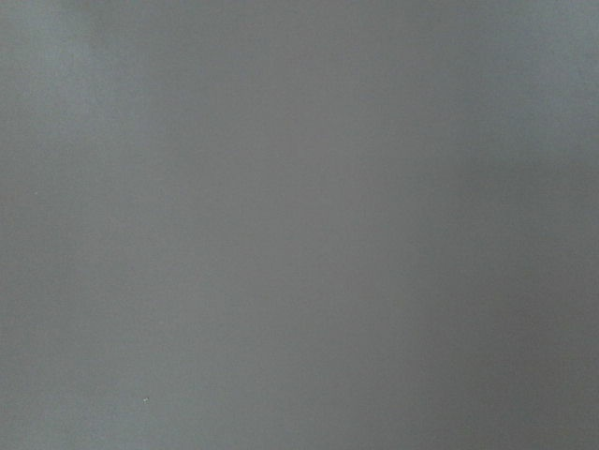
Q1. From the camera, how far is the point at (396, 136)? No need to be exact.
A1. 39 cm

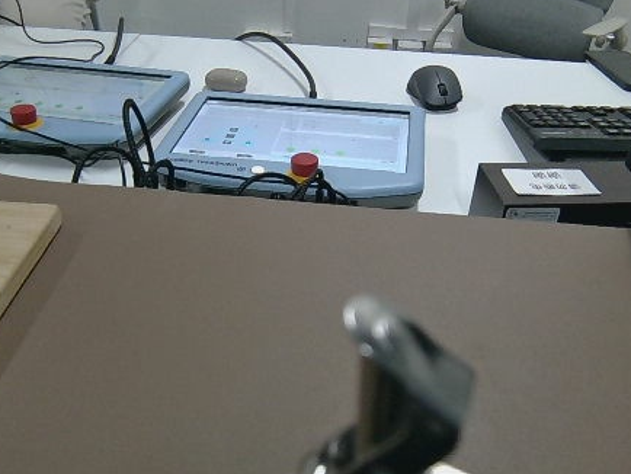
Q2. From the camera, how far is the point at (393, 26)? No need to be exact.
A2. 234 cm

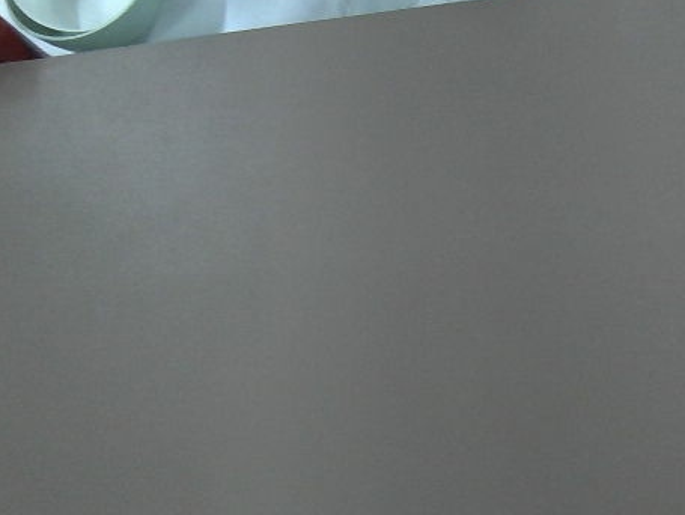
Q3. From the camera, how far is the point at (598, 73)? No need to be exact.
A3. 44 cm

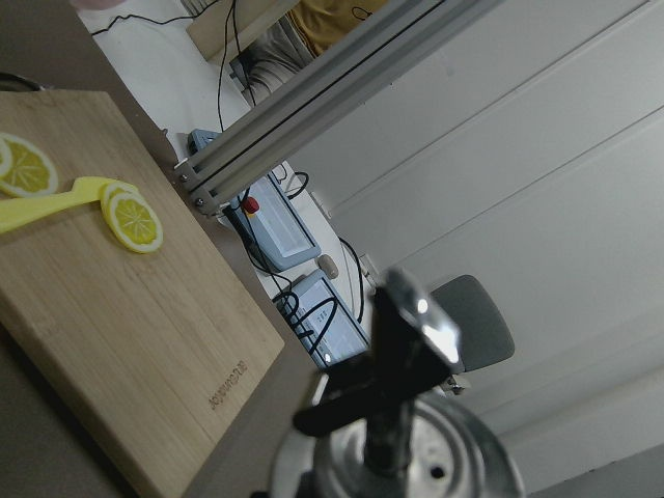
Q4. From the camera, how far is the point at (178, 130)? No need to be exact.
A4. 86 cm

